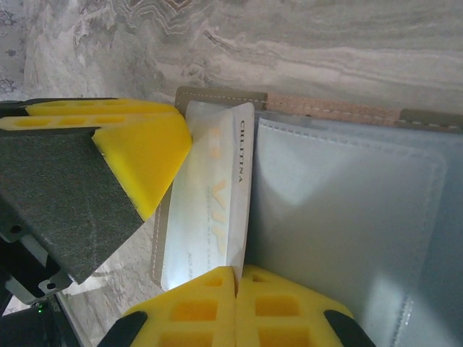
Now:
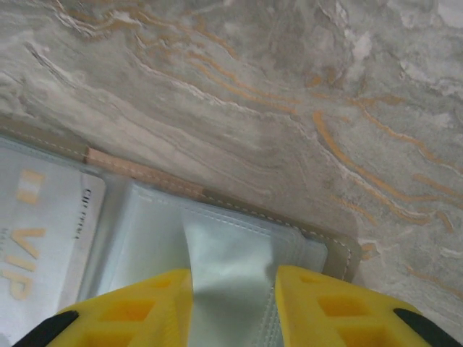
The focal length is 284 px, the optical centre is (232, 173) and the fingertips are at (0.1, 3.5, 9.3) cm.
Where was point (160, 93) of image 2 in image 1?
[316, 15]
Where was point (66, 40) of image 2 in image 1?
[229, 11]
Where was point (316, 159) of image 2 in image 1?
out of view
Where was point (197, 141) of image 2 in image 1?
[368, 53]
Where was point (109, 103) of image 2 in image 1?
[267, 51]
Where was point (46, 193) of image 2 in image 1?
[222, 142]
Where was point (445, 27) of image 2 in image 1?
out of view
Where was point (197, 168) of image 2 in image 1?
[372, 87]
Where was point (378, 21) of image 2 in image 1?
out of view
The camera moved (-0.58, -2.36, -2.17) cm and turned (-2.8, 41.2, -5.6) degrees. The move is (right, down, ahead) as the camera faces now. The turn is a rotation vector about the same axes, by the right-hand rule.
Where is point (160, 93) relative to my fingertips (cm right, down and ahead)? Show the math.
Same point in image 1: (316, 15)
Lens distortion: small
Without the rotation = (316, 15) rotated by (2.8, -41.2, 5.6) degrees = (119, -11)
Parallax in y = -11 − 93 = -104 px
Pixels from centre = -11 − 173 = -184 px
Depth = (focal length × move down − pixels from centre × move ahead) ÷ parallax = (284 × (-2.36) − (-184) × (-2.17)) ÷ (-104) = (-670.24 − 399.28) ÷ (-104) = -1069.52 ÷ (-104) = 10.3 cm
Right of the camera = (x − centre x) × depth ÷ focal length = (160 − 232) × 10.3 ÷ 284 = -2.6 cm
Down from the camera = (y − centre y) × depth ÷ focal length = (93 − 173) × 10.3 ÷ 284 = -2.9 cm
Offset = (right, down, depth) − fingertips = (-2.6, -2.9, 10.3) − (0.1, 3.5, 9.3) = (-2.7, -6.4, 1.0) cm
Would closing now pinch that exact spot? no
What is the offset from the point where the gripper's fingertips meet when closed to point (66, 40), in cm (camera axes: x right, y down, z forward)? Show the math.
Same point in image 1: (229, 11)
Lens distortion: small
Without the rotation = (229, 11) rotated by (2.8, -41.2, 5.6) degrees = (0, -76)
Parallax in y = -76 − 40 = -116 px
Pixels from centre = -76 − 173 = -249 px
Depth = (focal length × move down − pixels from centre × move ahead) ÷ parallax = (284 × (-2.36) − (-249) × (-2.17)) ÷ (-116) = (-670.24 − 540.33) ÷ (-116) = -1210.57 ÷ (-116) = 10.4 cm
Right of the camera ≈ -6.2 cm
Down from the camera ≈ -5.0 cm
Offset = (right, down, depth) − fingertips = (-6.2, -5.0, 10.4) − (0.1, 3.5, 9.3) = (-6.3, -8.5, 1.1) cm
Would closing now pinch that exact spot? no
